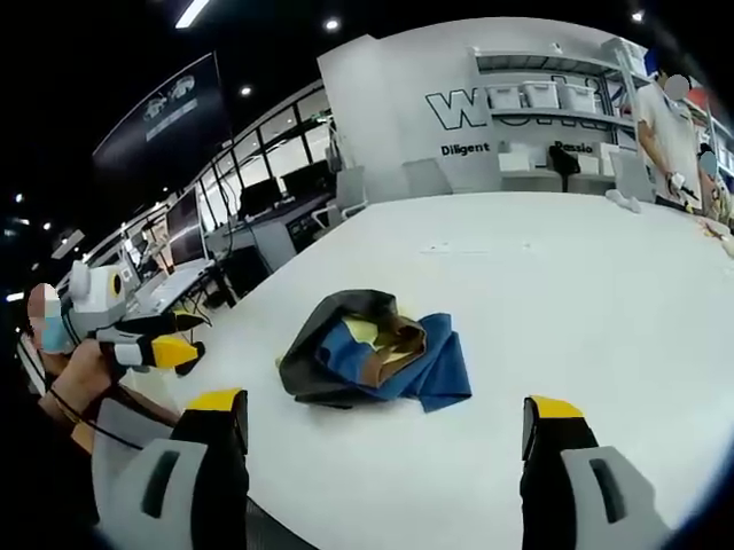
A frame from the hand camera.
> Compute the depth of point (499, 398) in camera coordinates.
21.7 centimetres
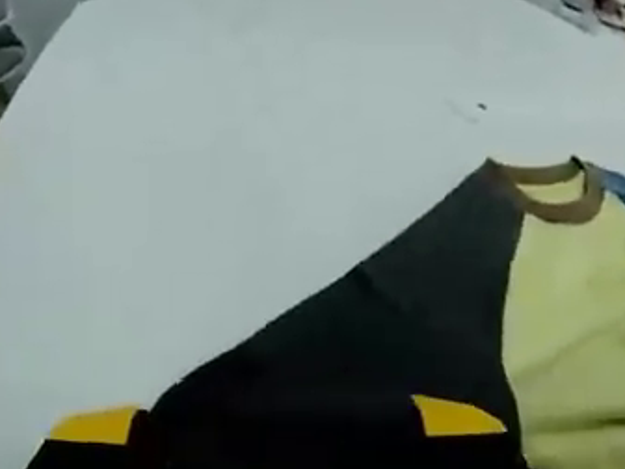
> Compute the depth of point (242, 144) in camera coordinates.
28.3 centimetres
